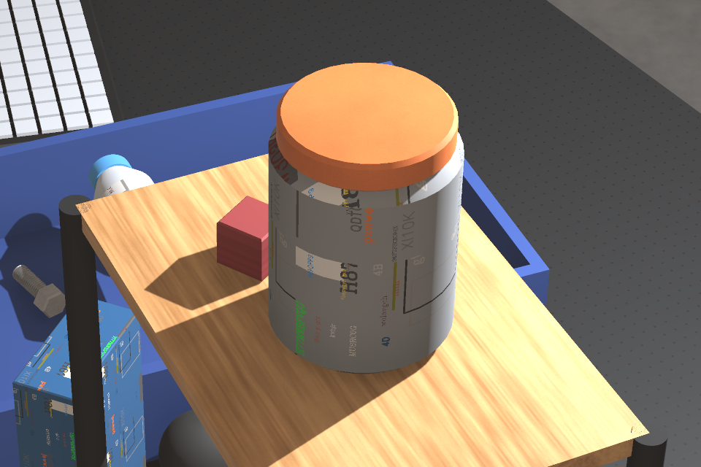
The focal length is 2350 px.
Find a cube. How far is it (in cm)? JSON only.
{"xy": [244, 238], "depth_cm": 112.5}
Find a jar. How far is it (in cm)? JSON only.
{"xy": [364, 217], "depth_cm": 102.1}
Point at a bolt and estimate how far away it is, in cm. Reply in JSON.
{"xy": [41, 291], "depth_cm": 160.2}
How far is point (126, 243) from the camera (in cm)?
115.7
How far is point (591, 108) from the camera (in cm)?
182.2
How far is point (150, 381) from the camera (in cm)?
146.4
